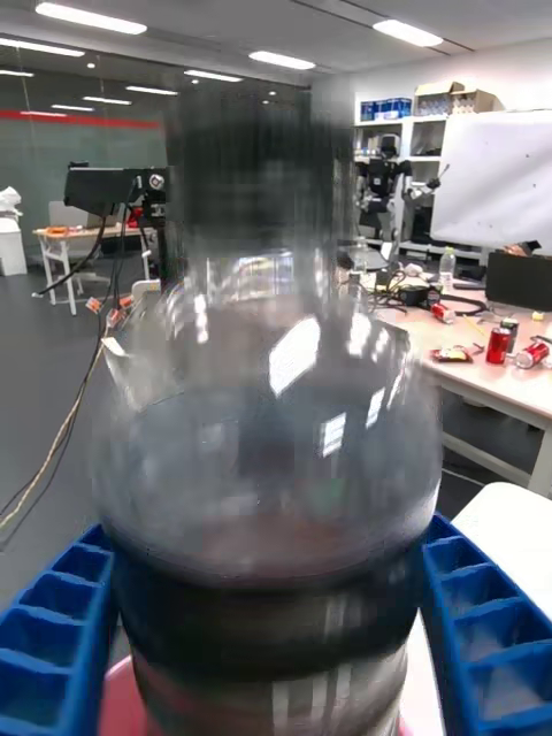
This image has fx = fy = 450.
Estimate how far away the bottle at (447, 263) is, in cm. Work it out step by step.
Actual size: about 18.8 cm
Opposite edges: (445, 287), (449, 246)
Size in the image = sqrt((449 - 445)^2 + (287 - 246)^2) = 41 px
Distance = focal length * actual size / size in the image = 450 * 18.8 / 41 = 206.3 cm
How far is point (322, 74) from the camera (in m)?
6.694
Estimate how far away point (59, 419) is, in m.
2.571
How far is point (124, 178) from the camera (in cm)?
51.3
